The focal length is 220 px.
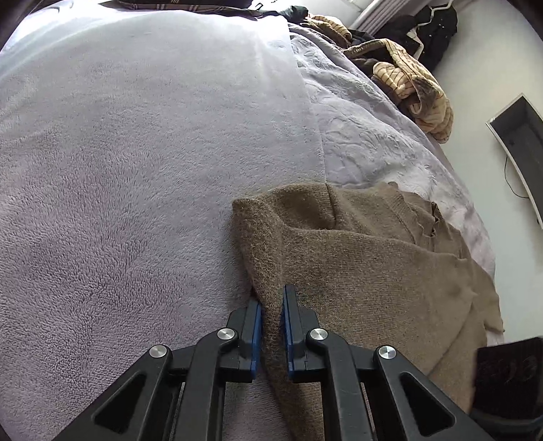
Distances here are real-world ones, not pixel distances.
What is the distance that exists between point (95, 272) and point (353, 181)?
214mm

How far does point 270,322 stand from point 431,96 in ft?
2.148

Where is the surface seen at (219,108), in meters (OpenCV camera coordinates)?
(-0.041, -0.090, 0.157)

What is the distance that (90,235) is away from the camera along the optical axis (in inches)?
3.06

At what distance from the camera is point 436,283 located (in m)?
0.193

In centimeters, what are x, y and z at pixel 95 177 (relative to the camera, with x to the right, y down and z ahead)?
(-9.2, -2.4, 8.8)

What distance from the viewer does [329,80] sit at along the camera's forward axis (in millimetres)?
330

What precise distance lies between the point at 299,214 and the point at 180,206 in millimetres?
75

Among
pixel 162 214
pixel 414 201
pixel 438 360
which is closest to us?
pixel 162 214

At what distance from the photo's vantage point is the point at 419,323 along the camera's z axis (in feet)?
0.470

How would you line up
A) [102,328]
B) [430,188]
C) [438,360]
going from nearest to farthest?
[102,328], [438,360], [430,188]

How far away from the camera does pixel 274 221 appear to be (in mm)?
120

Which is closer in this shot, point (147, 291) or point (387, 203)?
point (147, 291)

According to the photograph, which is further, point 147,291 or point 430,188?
point 430,188

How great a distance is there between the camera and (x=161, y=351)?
0.189ft

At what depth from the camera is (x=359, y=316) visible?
118 mm

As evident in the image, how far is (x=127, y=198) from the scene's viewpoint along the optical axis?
9.5 cm

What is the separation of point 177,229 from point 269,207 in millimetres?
52

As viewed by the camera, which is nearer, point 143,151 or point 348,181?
point 143,151

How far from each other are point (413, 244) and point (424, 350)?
0.103m

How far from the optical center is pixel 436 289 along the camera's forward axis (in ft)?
0.620

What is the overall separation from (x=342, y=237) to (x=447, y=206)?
0.356 m

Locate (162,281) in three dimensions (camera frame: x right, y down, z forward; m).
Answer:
(-0.051, 0.028, 0.090)
